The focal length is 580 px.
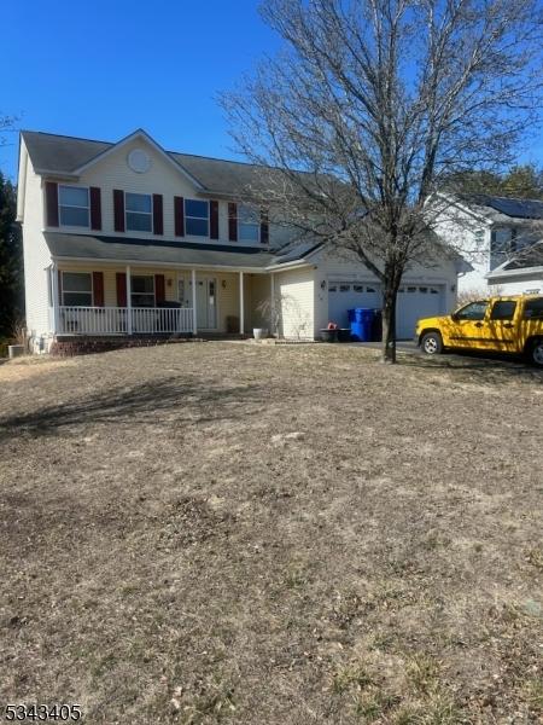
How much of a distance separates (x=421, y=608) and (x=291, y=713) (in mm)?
1052

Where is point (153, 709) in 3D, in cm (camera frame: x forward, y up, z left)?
(260, -156, 53)

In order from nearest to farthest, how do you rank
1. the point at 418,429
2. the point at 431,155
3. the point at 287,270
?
the point at 418,429
the point at 431,155
the point at 287,270

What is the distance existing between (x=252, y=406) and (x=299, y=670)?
17.1 feet

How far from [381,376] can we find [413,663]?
8.16 m

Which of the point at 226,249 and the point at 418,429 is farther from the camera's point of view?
the point at 226,249

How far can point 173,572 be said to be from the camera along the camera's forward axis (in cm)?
377

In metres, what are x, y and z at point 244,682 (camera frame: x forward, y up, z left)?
(2.75, -1.51, 0.13)

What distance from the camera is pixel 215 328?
2261 centimetres

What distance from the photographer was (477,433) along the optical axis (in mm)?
6707

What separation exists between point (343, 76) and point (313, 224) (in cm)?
274

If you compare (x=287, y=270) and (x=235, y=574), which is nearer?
(x=235, y=574)

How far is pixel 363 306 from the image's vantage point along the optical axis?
20.8 meters

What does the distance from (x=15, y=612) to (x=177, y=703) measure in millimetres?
1295

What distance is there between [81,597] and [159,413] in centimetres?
451

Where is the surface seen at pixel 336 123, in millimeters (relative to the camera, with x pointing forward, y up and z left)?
(10875, 4472, -1211)

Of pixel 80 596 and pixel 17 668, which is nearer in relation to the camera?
pixel 17 668

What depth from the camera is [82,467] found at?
19.6 feet

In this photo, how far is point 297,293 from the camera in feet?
67.9

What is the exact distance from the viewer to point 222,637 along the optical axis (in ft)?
10.1

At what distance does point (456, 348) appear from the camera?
1479 centimetres

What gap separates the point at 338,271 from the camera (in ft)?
65.7

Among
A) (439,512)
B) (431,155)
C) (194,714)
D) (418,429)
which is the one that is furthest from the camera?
(431,155)
